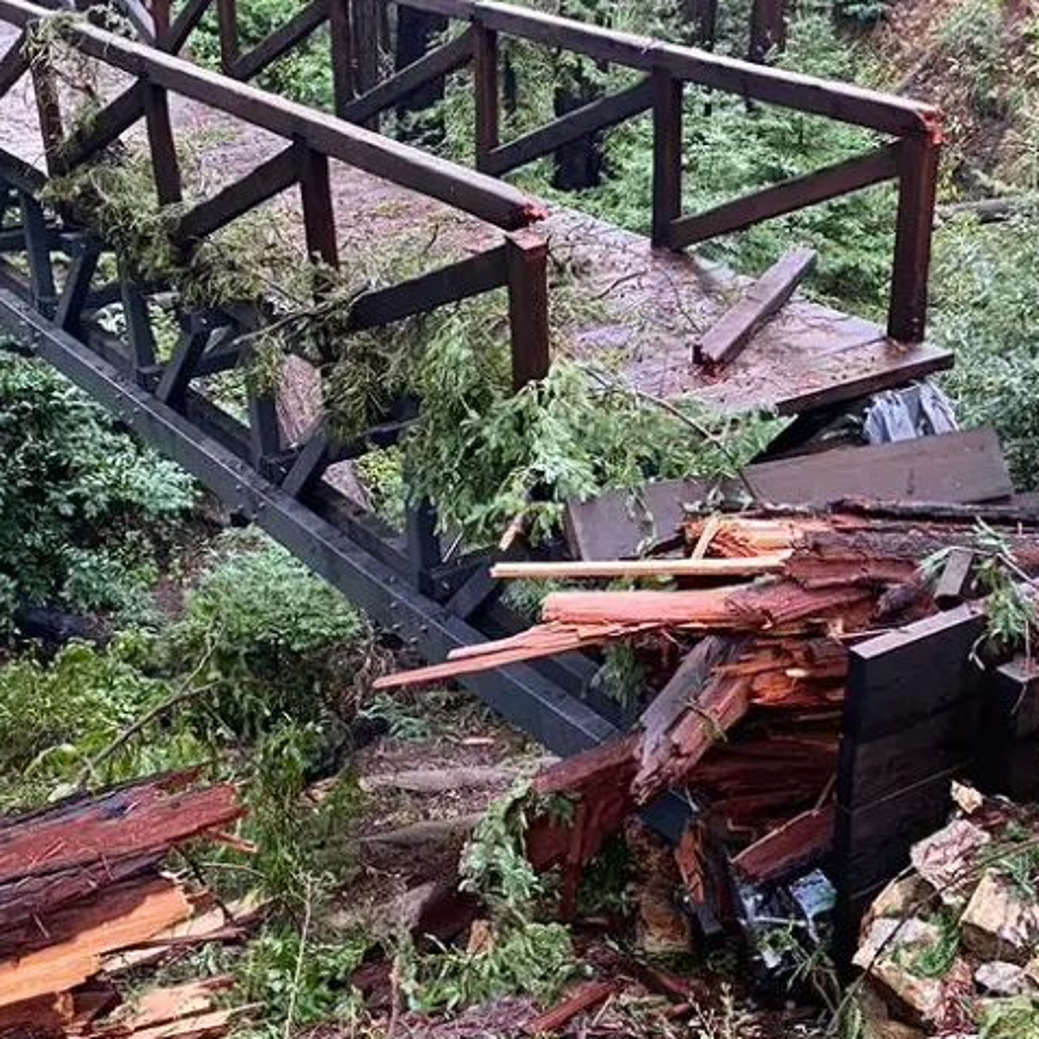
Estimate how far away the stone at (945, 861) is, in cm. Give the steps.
Edge pixels: (979, 824), (941, 901)
Physical span ≈ 22.5 cm
Span in the image = √((979 - 941)² + (901 - 824)²) = 86 px
Focal length ≈ 1340 px
Distance from the camera = focal length × physical span / span in the image = 1340 × 22.5 / 86 = 350.6 cm
